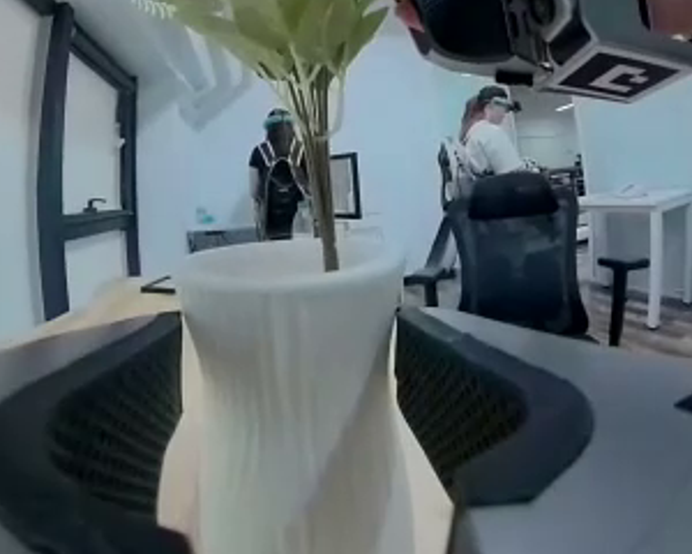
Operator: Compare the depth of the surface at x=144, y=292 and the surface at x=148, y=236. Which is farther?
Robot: The surface at x=148, y=236
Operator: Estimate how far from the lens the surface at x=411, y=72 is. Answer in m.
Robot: 3.2 m
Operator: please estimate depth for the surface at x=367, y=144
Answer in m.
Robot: 3.2 m
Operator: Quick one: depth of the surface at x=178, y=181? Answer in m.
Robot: 2.0 m
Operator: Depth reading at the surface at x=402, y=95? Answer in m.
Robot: 3.2 m
